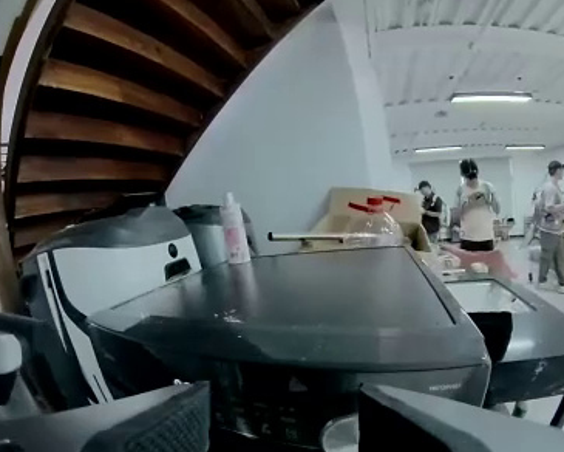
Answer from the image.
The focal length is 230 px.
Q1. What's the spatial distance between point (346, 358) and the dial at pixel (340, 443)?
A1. The distance is about 71 millimeters.

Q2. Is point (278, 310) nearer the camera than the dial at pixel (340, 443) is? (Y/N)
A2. N.

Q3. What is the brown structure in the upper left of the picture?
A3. It is a wooden staircase seen from below.

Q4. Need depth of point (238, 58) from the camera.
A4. That's 1511 millimeters.

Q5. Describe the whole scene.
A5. A wide-angle view looks past two dark gripper fingers at a dark, box-shaped appliance, with a white bottle, a clear plastic bottle with a red cap and an open cardboard box on or behind it. A wooden staircase rises on the left beside a pale wall. On the right, several people stand in a bright white room with ceiling lights.

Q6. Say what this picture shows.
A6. A dark, box-shaped appliance with a few items on and around it sits in front of a gripper, in a white room with people in the background.

